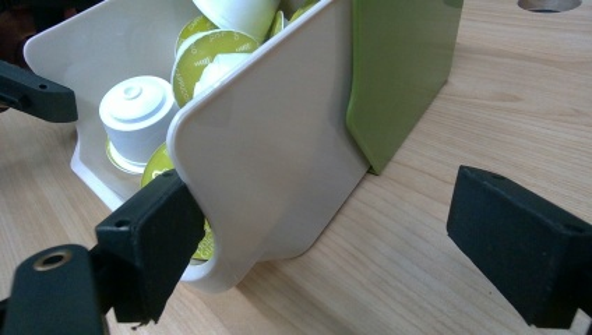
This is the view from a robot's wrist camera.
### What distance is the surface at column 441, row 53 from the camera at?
205 millimeters.

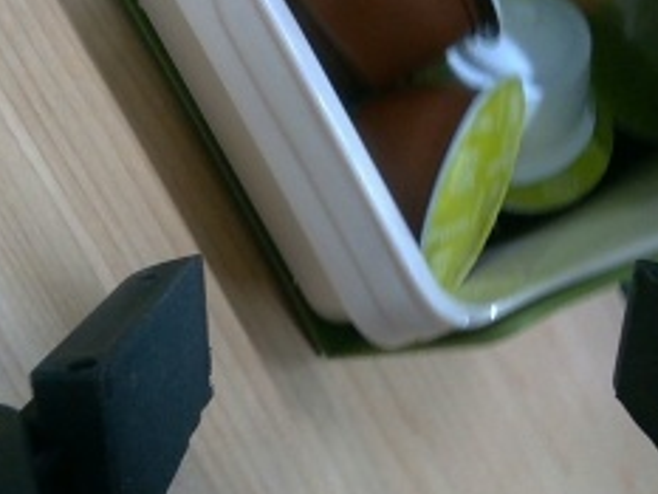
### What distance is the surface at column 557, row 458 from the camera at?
282 millimeters.

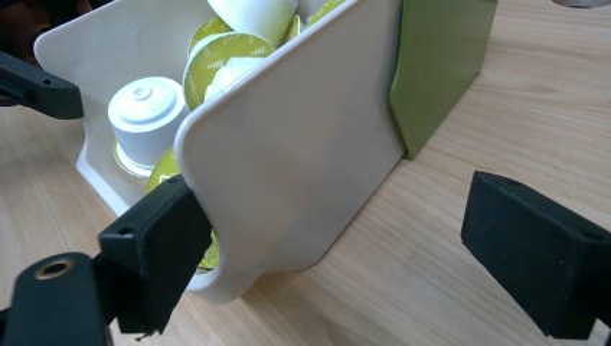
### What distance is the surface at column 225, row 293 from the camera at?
105 millimeters.

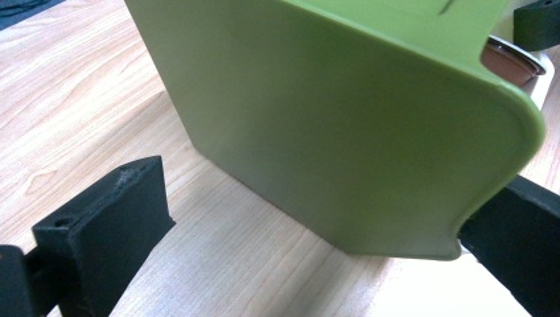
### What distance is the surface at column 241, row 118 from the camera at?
119 millimeters.

